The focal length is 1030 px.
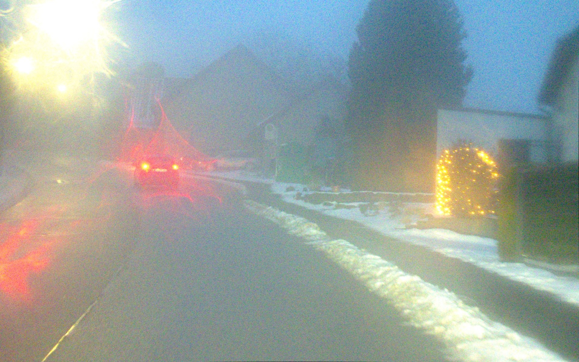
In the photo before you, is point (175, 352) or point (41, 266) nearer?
point (175, 352)

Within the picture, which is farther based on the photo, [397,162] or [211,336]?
[397,162]

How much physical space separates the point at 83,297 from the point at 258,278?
2.97 m

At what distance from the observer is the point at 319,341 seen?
909 cm

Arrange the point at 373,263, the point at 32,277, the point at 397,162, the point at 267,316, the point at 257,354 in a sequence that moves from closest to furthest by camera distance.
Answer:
the point at 257,354 < the point at 267,316 < the point at 32,277 < the point at 373,263 < the point at 397,162

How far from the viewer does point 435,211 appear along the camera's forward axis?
27.3 metres

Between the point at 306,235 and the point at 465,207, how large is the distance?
4699 millimetres

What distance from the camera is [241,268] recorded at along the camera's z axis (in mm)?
14801

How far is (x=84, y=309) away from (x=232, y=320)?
168 cm

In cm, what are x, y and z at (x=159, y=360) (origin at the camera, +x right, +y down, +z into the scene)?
(-100, 142, 808)

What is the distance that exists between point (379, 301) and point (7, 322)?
13.7ft

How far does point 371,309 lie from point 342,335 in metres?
1.68

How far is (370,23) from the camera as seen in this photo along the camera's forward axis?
40112 millimetres

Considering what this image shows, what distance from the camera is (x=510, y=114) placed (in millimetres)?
33560

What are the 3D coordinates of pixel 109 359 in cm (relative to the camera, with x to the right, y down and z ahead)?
(-139, 141, 805)

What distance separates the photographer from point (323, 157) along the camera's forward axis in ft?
172

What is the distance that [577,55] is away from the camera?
24026mm

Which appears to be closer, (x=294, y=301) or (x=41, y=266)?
(x=294, y=301)

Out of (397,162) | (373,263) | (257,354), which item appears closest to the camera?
(257,354)

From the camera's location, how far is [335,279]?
13709 millimetres

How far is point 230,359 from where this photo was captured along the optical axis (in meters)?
8.16

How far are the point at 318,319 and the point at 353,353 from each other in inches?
70.5

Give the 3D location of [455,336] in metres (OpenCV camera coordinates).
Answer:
(1.45, 1.36, 8.95)
